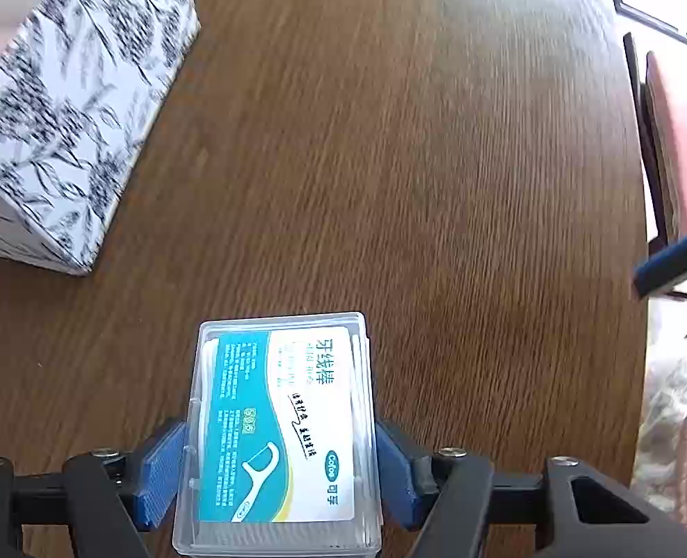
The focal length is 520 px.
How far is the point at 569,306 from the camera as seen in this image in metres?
0.20

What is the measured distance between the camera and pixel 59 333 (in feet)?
0.62

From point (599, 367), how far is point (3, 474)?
0.671 ft

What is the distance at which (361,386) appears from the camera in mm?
130

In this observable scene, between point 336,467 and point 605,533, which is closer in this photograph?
point 605,533

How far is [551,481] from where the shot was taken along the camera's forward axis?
0.276 ft

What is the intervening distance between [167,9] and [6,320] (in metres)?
0.16

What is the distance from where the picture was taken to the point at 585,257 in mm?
208

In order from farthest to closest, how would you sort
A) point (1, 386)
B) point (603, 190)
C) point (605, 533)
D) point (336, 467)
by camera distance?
1. point (603, 190)
2. point (1, 386)
3. point (336, 467)
4. point (605, 533)

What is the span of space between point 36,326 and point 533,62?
271mm

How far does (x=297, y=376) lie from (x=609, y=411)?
0.446ft

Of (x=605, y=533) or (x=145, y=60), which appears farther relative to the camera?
(x=145, y=60)

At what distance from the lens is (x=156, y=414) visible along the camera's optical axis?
0.593 feet

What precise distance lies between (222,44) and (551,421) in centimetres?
22.9

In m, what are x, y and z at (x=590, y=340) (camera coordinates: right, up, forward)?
(0.103, -0.024, 0.196)

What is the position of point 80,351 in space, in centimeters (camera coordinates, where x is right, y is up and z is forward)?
(-10.5, -2.8, 18.7)

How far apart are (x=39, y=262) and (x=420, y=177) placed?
0.541 feet

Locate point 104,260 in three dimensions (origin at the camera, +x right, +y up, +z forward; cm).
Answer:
(-9.9, 0.8, 20.0)

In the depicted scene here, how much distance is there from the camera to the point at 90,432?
17.7 cm

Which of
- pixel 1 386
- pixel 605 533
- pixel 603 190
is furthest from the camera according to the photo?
pixel 603 190

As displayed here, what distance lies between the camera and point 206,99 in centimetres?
22.7

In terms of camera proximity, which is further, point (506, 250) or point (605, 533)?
point (506, 250)

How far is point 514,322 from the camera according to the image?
0.20 meters
